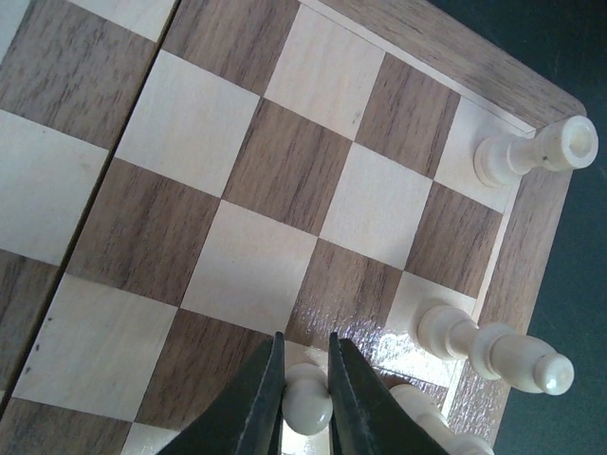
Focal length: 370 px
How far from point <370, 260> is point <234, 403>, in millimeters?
64 millimeters
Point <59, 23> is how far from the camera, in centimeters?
8.9 centimeters
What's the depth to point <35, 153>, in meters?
0.088 meters
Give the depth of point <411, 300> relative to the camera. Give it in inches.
4.6 inches
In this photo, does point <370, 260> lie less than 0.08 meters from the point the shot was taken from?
No
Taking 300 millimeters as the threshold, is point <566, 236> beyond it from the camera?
No
